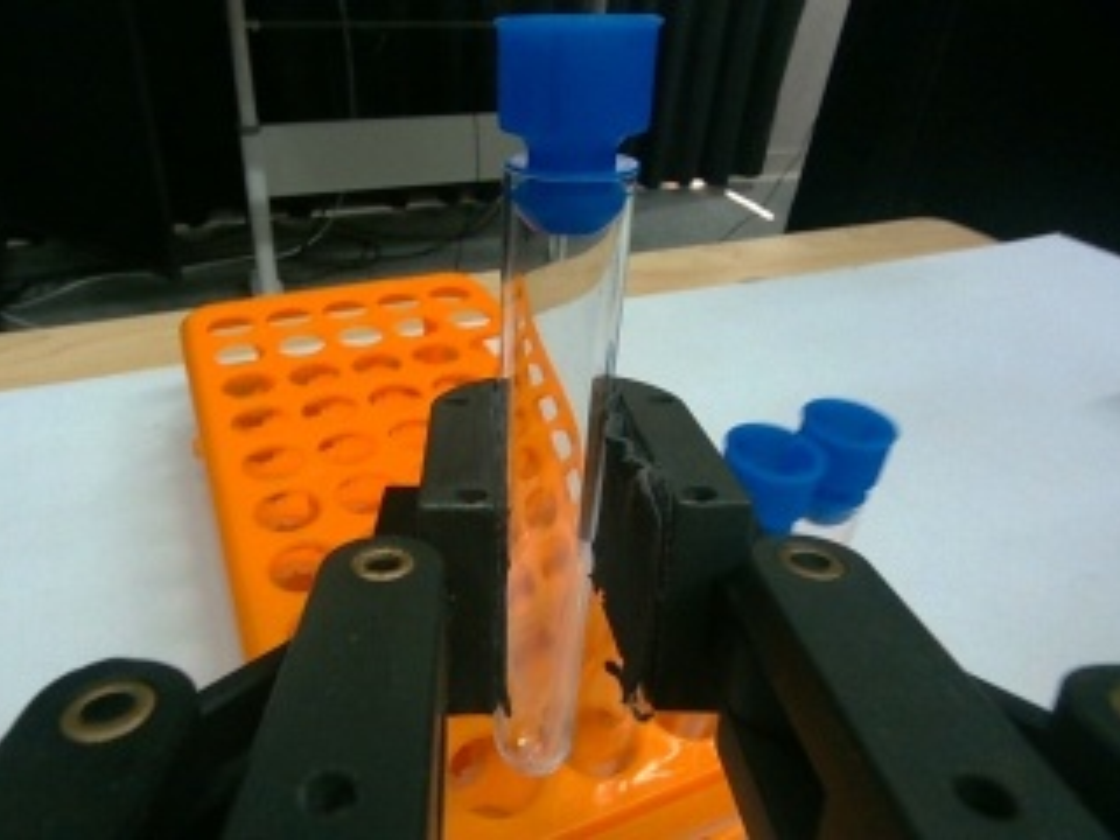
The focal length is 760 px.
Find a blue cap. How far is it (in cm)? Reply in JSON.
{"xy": [775, 460], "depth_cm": 12.4}
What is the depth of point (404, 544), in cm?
7.4
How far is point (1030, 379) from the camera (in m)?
0.382
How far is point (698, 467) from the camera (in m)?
0.080
